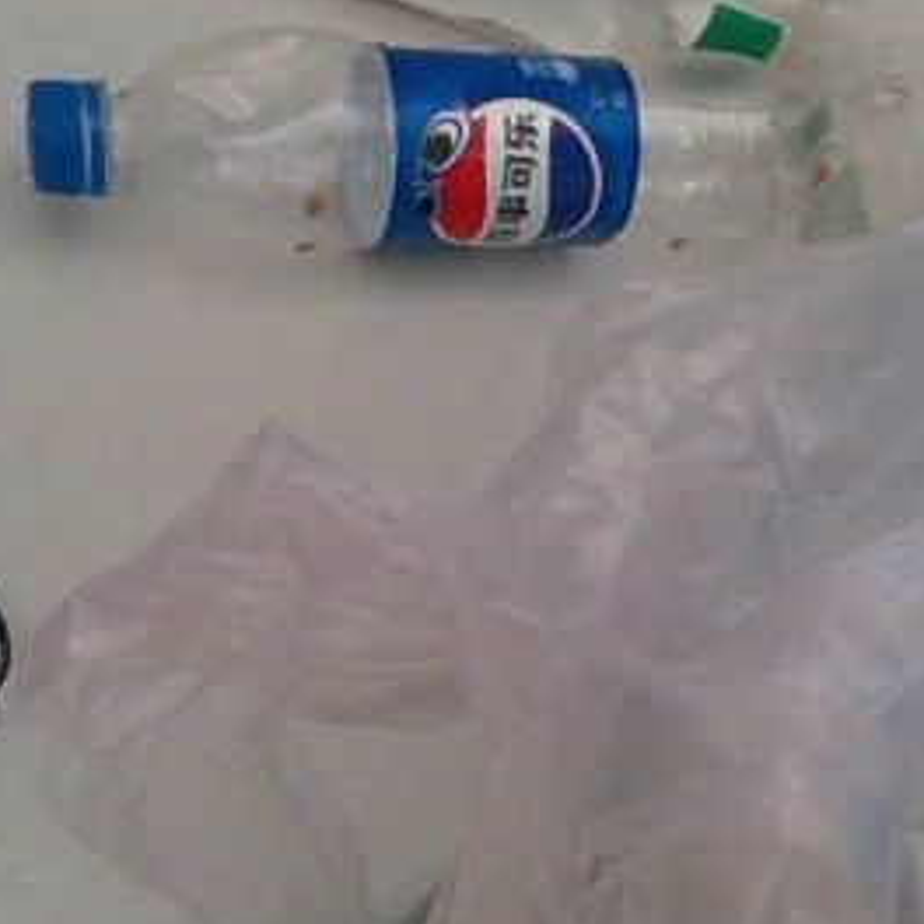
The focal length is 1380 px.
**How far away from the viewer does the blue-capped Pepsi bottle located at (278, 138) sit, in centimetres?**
~37.4 centimetres.

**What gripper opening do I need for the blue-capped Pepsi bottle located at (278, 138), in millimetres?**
~54 millimetres.

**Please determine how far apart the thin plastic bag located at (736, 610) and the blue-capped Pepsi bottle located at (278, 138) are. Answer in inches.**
~12.9 inches.

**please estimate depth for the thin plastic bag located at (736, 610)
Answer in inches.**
~3.3 inches.

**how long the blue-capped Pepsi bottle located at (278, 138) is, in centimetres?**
~24.1 centimetres.

